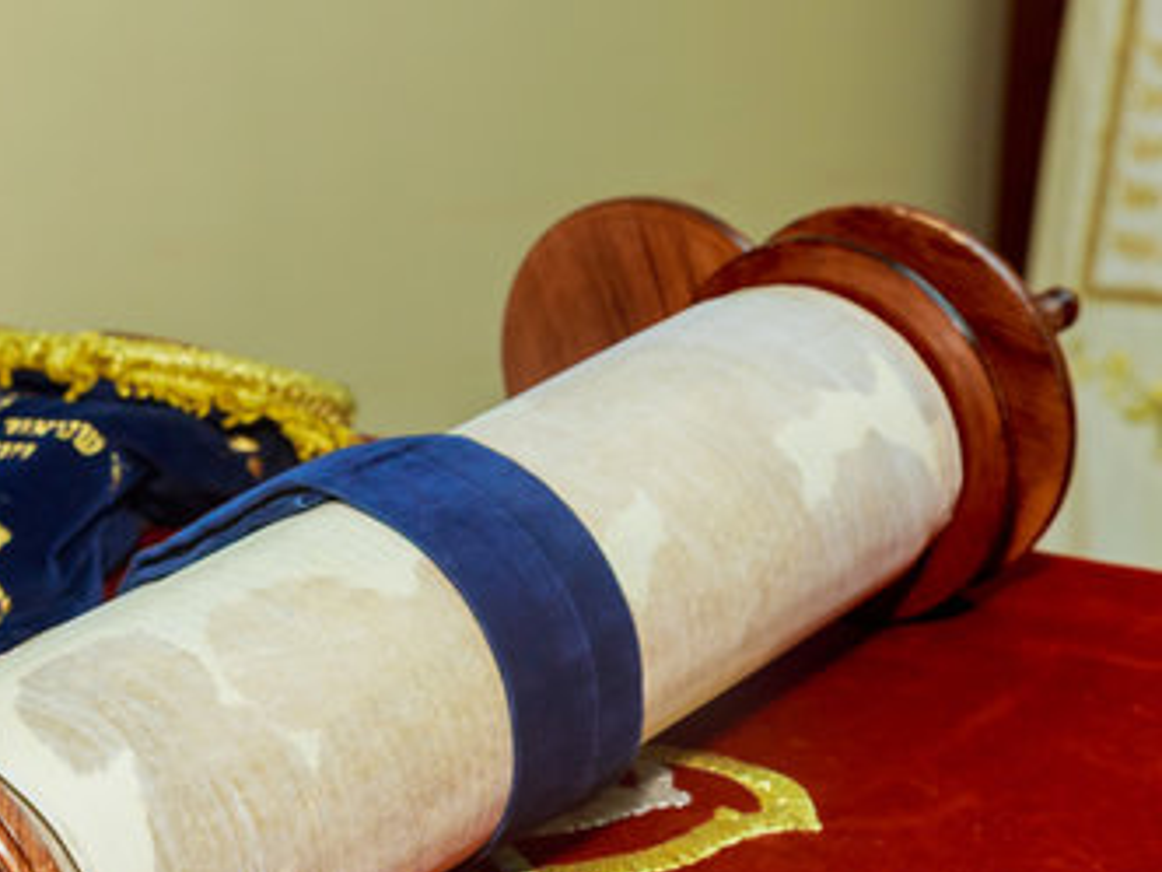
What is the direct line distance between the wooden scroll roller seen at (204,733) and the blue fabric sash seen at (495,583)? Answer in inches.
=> A string stretched from the wooden scroll roller seen at (204,733) to the blue fabric sash seen at (495,583) would measure 6.3 inches.
